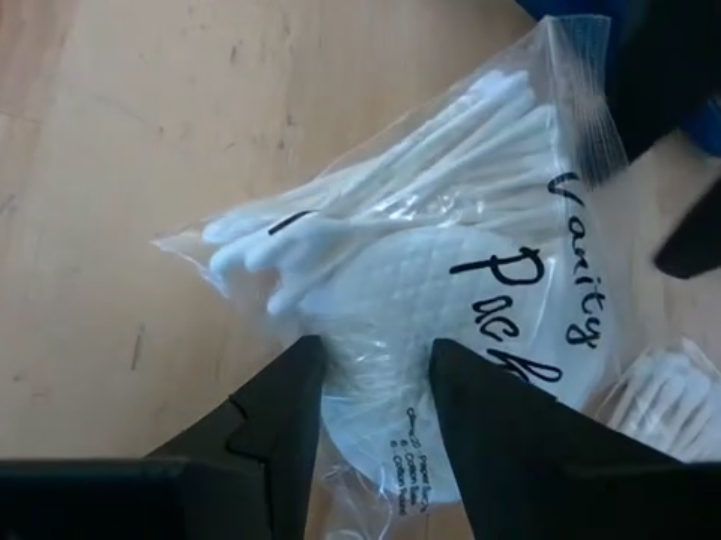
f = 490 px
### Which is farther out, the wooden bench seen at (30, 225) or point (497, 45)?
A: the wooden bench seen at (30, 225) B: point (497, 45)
B

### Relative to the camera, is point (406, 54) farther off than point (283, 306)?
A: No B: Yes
B

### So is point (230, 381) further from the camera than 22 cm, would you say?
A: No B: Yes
A

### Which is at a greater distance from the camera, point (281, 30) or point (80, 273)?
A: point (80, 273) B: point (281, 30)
B

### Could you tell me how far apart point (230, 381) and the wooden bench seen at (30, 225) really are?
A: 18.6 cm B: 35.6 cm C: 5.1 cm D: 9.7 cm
C

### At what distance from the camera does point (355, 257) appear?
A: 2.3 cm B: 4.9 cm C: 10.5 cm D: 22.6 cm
C

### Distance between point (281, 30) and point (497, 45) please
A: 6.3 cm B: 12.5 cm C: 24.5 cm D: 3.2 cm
A

